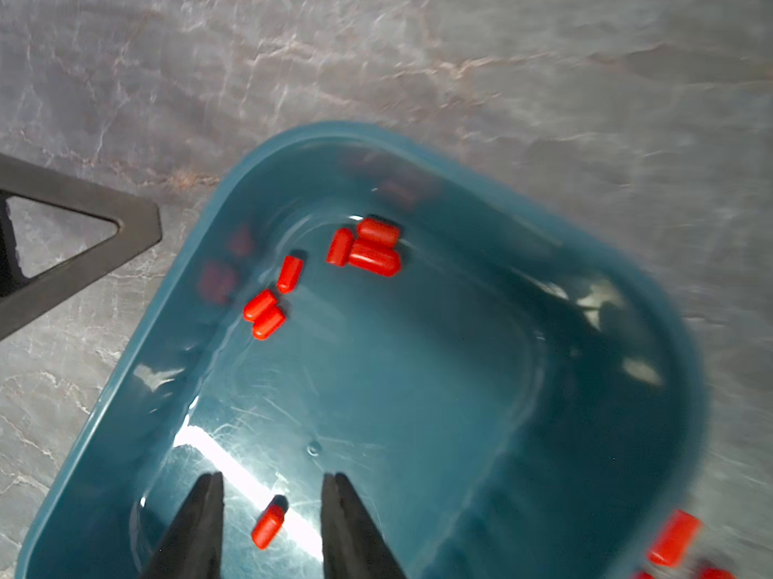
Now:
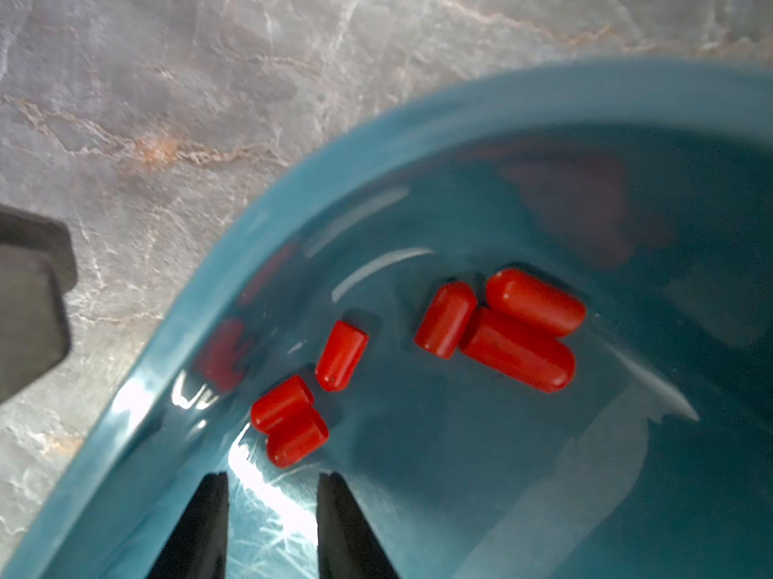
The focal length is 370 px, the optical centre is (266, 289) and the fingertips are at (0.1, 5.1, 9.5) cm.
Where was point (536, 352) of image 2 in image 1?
[378, 254]
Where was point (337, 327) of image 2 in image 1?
[286, 259]
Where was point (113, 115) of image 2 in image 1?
[161, 164]
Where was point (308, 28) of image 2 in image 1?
[260, 113]
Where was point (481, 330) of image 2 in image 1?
[354, 249]
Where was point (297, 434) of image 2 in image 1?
[266, 317]
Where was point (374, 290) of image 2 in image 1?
[305, 239]
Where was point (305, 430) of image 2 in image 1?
[270, 314]
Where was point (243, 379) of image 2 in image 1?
[235, 292]
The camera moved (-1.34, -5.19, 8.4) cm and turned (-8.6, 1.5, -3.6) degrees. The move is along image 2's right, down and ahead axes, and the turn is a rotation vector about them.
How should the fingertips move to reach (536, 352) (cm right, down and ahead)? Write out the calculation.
Same point in image 1: (378, 254)
Lens distortion: small
Without the rotation = (378, 254) rotated by (8.6, -1.5, 3.6) degrees = (374, 204)
Disparity in x = 374 - 536 = -162 px
Pixels from centre = 374 - 266 = 108 px
Depth = (focal length * move right - pixels from centre * move ahead) / disparity = (370 * (-1.34) - 108 * 8.4) / (-162) = (-495.8 - 907.2) / (-162) = -1403 / (-162) = 8.7 cm
Right of the camera = (x - centre x) * depth / focal length = (536 - 266) * 8.7 / 370 = 6.3 cm
Down from the camera = (y - centre y) * depth / focal length = (352 - 289) * 8.7 / 370 = 1.5 cm
From the fingertips = (right, down, depth) - fingertips = (6.3, 1.5, 8.7) - (0.1, 5.1, 9.5) = (6.2, -3.6, -0.8) cm
Would closing now pinch that exact spot? no
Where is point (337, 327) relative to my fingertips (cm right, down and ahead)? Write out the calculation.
Same point in image 1: (286, 259)
Lens distortion: small
Without the rotation = (286, 259) rotated by (8.6, -1.5, 3.6) degrees = (280, 203)
Disparity in y = 203 - 327 = -124 px
Pixels from centre = 203 - 289 = -86 px
Depth = (focal length * move down - pixels from centre * move ahead) / disparity = (370 * (-5.19) - (-86) * 8.4) / (-124) = (-1920.3 - (-722.4)) / (-124) = -1197.9 / (-124) = 9.7 cm
Right of the camera = (x - centre x) * depth / focal length = (337 - 266) * 9.7 / 370 = 1.9 cm
Down from the camera = (y - centre y) * depth / focal length = (327 - 289) * 9.7 / 370 = 1.0 cm
From the fingertips = (right, down, depth) - fingertips = (1.9, 1.0, 9.7) - (0.1, 5.1, 9.5) = (1.8, -4.1, 0.2) cm
Would closing now pinch that exact spot? no
